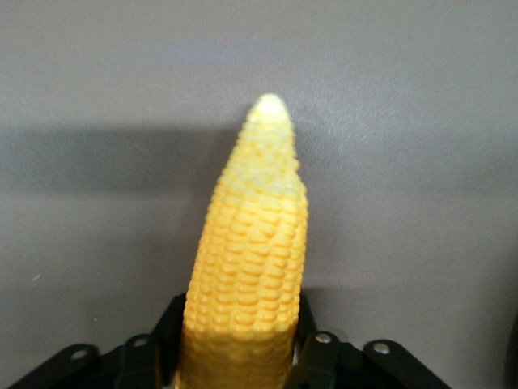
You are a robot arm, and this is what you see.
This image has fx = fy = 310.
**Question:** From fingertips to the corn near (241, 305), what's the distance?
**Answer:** Roughly 2.2 inches

